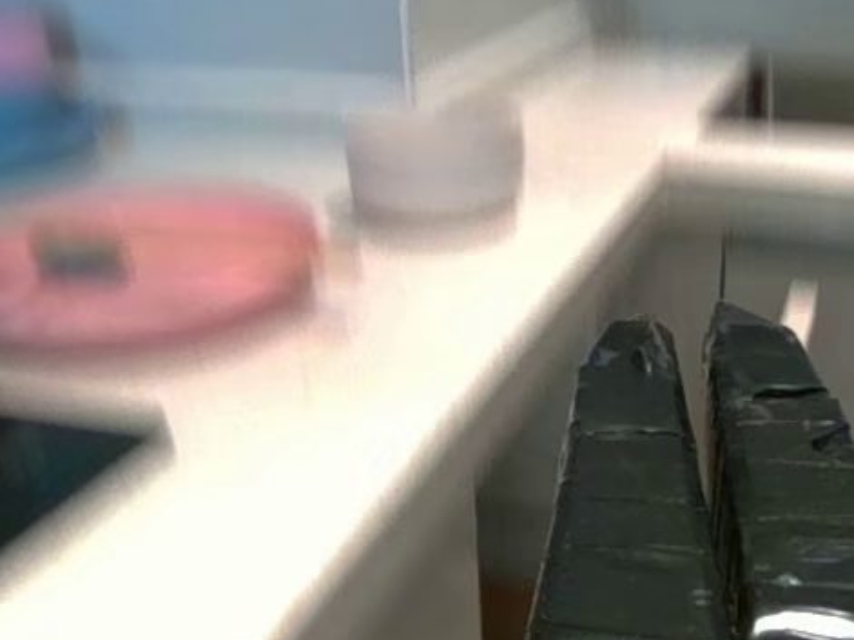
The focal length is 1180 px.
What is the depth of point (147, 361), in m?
0.542
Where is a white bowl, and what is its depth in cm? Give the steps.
Pixel: (430, 156)
Endpoints: (349, 168), (523, 161)
Apparent span = √((523 - 349)² + (168 - 161)²) = 174 px
Physical span ≈ 10.5 cm
Distance from the camera = focal length × physical span / apparent span = 1180 × 10.5 / 174 = 71.2 cm
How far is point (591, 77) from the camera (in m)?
1.102
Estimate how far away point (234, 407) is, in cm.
50.2
